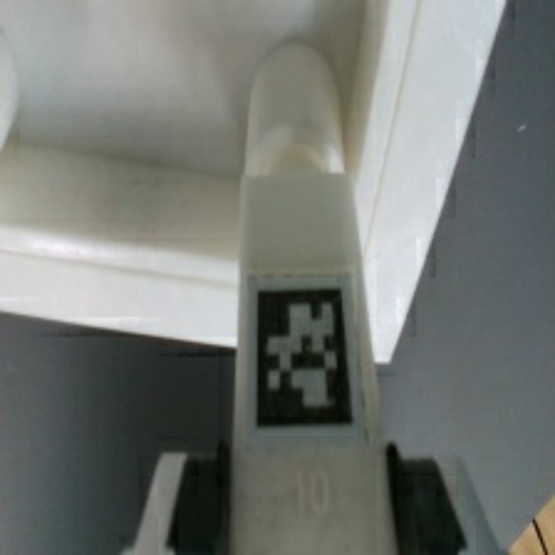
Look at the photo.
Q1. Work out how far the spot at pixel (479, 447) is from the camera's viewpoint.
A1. About 243 millimeters.

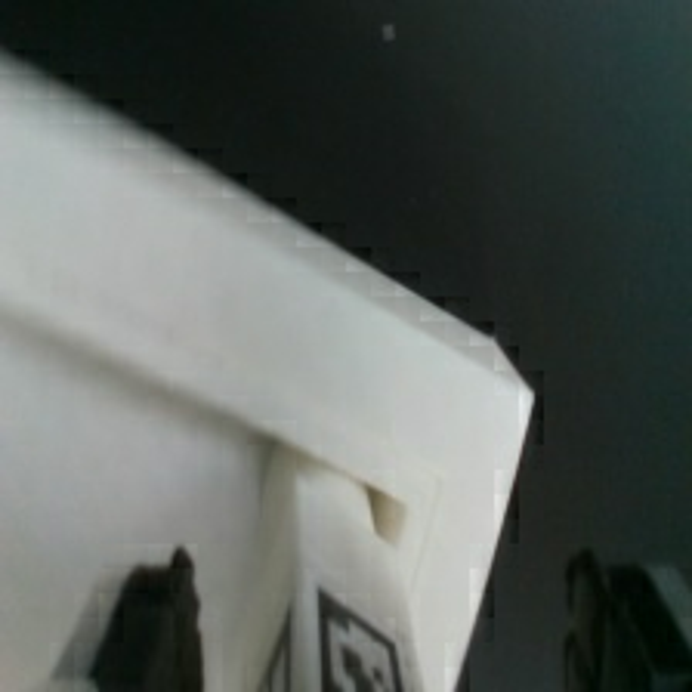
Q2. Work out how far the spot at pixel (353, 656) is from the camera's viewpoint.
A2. About 98 millimeters.

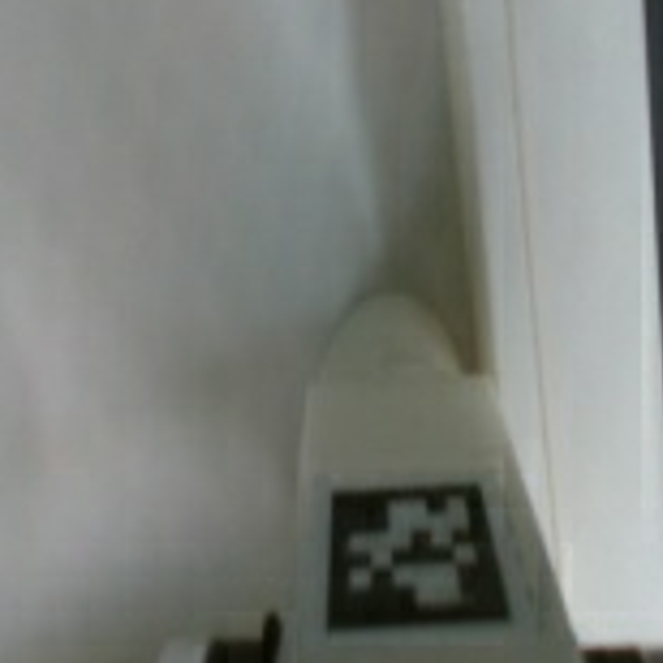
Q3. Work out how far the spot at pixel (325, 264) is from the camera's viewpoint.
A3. About 139 millimeters.

